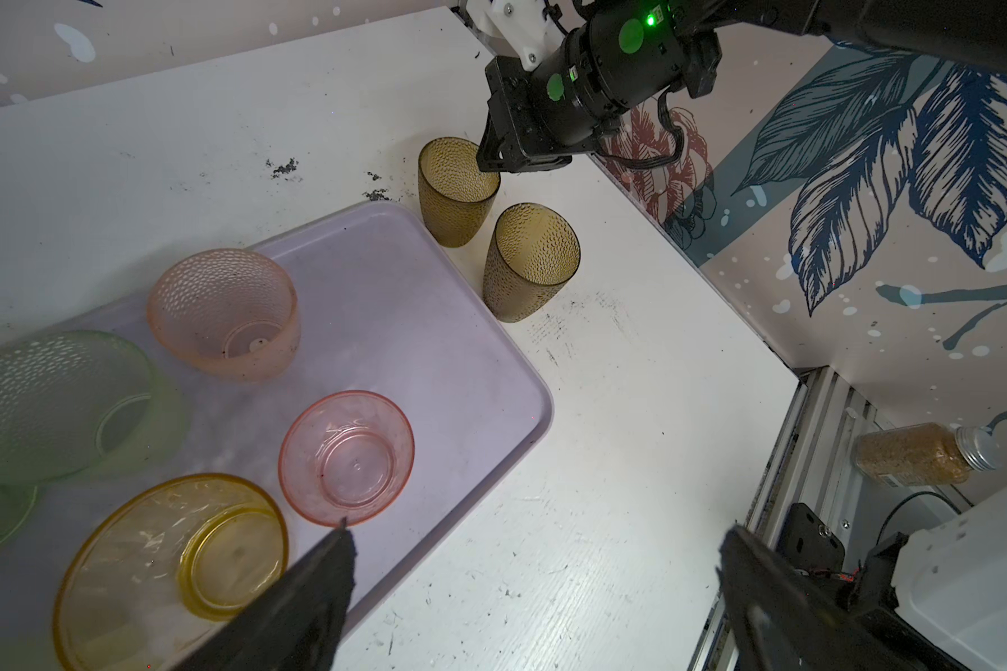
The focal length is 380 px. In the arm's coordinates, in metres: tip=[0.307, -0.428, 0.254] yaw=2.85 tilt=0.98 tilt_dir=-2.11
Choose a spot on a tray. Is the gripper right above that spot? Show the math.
Tray: pixel (402, 335)
Where the gripper would land: (428, 541)
Offset right in the image ≈ -0.041 m
Offset up in the image ≈ 0.155 m
Image right, in the arm's axes = (cos(yaw), sin(yaw)) = (cos(2.85), sin(2.85)) = (-0.958, 0.287)
Image up, in the arm's axes = (-sin(yaw), cos(yaw)) = (-0.287, -0.958)
Move = offset right * image right + offset up * image up = -0.041 * (-0.958, 0.287) + 0.155 * (-0.287, -0.958) = (-0.005, -0.160) m
Goal = tip + move = (0.307, -0.428) + (-0.005, -0.160) = (0.302, -0.588) m
Distance to move = sqrt((-0.005)^2 + (-0.160)^2) = 0.160 m
Lined up (within 0.02 m)? 0.160 >= 0.02, so no
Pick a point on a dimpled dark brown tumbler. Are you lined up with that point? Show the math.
Dimpled dark brown tumbler: pixel (447, 216)
Where the gripper would land: (428, 541)
Offset right in the image ≈ -0.018 m, ignoring height (the point only appears right of the landing spot because of the viewpoint)
Offset up in the image ≈ 0.244 m
Image right, in the arm's axes = (cos(yaw), sin(yaw)) = (cos(2.85), sin(2.85)) = (-0.958, 0.287)
Image up, in the arm's axes = (-sin(yaw), cos(yaw)) = (-0.287, -0.958)
Move = offset right * image right + offset up * image up = -0.018 * (-0.958, 0.287) + 0.244 * (-0.287, -0.958) = (-0.053, -0.239) m
Goal = tip + move = (0.307, -0.428) + (-0.053, -0.239) = (0.254, -0.667) m
Distance to move = sqrt((-0.053)^2 + (-0.239)^2) = 0.245 m
Lined up (within 0.02 m)? 0.245 >= 0.02, so no
